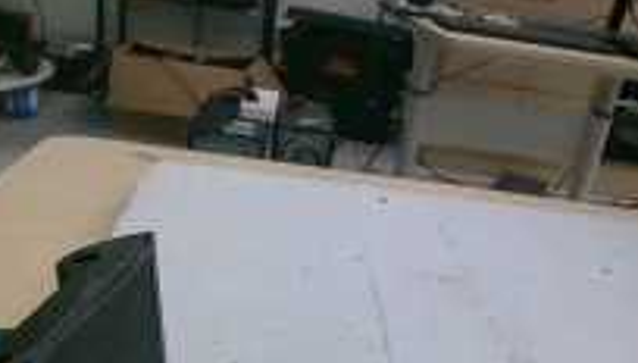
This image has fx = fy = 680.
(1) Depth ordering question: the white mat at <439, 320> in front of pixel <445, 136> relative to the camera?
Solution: yes
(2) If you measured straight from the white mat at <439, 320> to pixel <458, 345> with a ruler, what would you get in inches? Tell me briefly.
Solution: Straight line: 0.8 in.
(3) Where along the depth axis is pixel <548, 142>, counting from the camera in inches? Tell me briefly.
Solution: Estimated at 91.9 in.
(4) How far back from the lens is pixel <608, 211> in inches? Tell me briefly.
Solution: Looks like 20.6 in.
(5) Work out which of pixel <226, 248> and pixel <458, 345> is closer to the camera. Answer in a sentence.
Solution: I'd say pixel <458, 345>.
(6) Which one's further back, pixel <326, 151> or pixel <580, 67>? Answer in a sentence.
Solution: Pixel <326, 151> sits farther back.
